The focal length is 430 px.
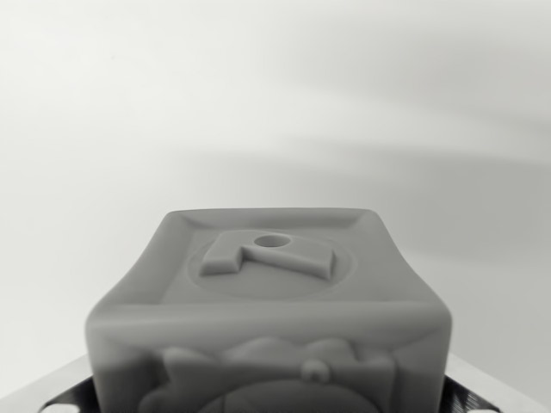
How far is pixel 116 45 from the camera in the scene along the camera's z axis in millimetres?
236

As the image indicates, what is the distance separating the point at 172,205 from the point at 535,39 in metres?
0.222

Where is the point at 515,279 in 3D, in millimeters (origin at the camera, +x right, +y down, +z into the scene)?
(146, 45, 274)

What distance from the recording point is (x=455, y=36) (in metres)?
0.235

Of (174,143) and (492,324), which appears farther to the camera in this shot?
(492,324)

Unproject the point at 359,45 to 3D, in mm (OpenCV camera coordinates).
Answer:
(42, -88, 237)

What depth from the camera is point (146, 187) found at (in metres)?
0.259

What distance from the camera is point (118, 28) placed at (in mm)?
234

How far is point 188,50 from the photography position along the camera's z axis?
0.237 meters

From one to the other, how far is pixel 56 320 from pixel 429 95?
26.7 cm

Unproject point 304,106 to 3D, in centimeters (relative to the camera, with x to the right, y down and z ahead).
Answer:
(1.3, -5.7, 24.6)

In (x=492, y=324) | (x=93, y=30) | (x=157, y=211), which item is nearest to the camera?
(x=93, y=30)

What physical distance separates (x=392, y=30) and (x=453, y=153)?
77 mm

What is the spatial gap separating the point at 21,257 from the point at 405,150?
9.48 inches

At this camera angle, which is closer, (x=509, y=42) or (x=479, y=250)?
(x=509, y=42)

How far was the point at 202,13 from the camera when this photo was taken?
232mm

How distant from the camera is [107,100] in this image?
24.5 cm

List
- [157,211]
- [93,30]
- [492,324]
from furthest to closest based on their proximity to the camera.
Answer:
[492,324] > [157,211] > [93,30]

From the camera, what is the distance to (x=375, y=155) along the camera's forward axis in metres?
0.253

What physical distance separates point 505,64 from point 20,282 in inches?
12.38

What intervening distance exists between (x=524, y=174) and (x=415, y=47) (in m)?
0.098

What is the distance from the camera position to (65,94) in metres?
0.244

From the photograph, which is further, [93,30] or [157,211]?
[157,211]
